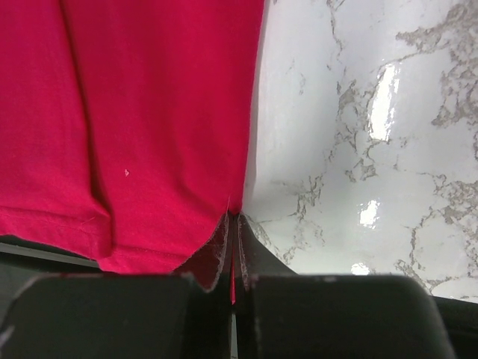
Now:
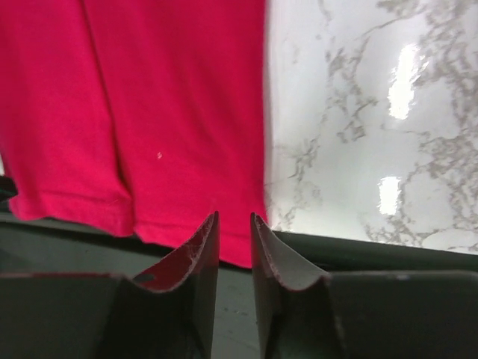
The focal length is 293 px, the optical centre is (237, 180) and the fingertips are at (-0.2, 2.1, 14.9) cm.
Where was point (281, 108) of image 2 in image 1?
[283, 141]
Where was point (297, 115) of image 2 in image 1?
[301, 150]
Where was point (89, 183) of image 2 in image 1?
[57, 199]
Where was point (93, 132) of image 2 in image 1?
[63, 142]
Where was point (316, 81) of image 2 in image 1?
[324, 114]
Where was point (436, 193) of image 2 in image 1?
[450, 239]
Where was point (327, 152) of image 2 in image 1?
[333, 190]
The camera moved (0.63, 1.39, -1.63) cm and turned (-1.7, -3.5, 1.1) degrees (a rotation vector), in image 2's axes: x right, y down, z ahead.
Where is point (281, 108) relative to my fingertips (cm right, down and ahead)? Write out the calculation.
Same point in image 1: (283, 141)
Lens distortion: small
With the camera's turn undone = (283, 141) rotated by (1.7, 3.5, -1.1) degrees = (301, 131)
Shift in y = 131 - 108 = 23 px
Pixels from centre = 131 - 180 = -49 px
Depth = (focal length · move down - pixels from centre · move ahead) / shift = (293 · 1.39 - (-49) · (-1.63)) / 23 = (407.27 - 79.87) / 23 = 327.4 / 23 = 14.2 cm
Right of the camera = (x - centre x) · depth / focal length = (281 - 237) · 14.2 / 293 = 2.1 cm
Down from the camera = (y - centre y) · depth / focal length = (108 - 180) · 14.2 / 293 = -3.5 cm
From the fingertips = (right, down, depth) - fingertips = (2.1, -3.5, 14.2) - (-0.2, 2.1, 14.9) = (2.3, -5.6, -0.7) cm
Between the fingers? no
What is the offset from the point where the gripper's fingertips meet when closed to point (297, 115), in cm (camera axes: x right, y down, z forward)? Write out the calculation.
Same point in image 1: (301, 150)
Lens distortion: small
With the camera's turn undone = (301, 150) rotated by (1.7, 3.5, -1.1) degrees = (320, 139)
Shift in y = 139 - 115 = 24 px
Pixels from centre = 139 - 180 = -41 px
Depth = (focal length · move down - pixels from centre · move ahead) / shift = (293 · 1.39 - (-41) · (-1.63)) / 24 = (407.27 - 66.83) / 24 = 340.44 / 24 = 14.2 cm
Right of the camera = (x - centre x) · depth / focal length = (297 - 237) · 14.2 / 293 = 2.9 cm
Down from the camera = (y - centre y) · depth / focal length = (115 - 180) · 14.2 / 293 = -3.2 cm
From the fingertips = (right, down, depth) - fingertips = (2.9, -3.2, 14.2) - (-0.2, 2.1, 14.9) = (3.1, -5.3, -0.7) cm
Between the fingers? no
